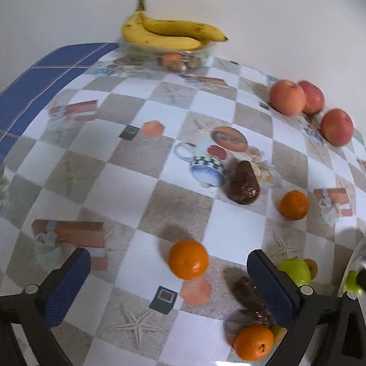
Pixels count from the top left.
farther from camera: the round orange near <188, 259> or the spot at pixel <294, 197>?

spot at pixel <294, 197>

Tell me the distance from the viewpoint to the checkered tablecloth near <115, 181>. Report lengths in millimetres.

202

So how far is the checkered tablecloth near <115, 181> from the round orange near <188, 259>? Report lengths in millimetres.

118

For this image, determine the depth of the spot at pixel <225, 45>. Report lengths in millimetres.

353

